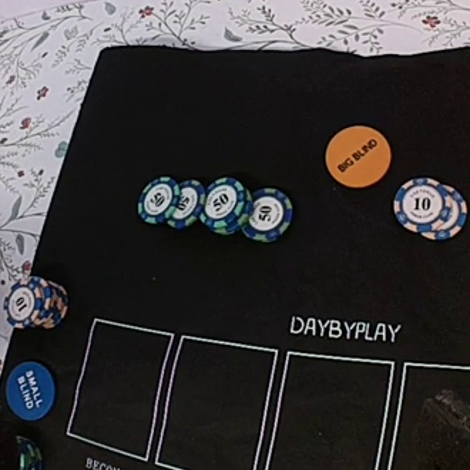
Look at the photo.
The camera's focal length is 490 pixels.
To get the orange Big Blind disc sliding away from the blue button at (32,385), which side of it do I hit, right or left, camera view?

left

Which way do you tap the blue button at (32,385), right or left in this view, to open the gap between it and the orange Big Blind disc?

left

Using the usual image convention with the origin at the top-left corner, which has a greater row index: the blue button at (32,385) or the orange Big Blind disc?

the blue button

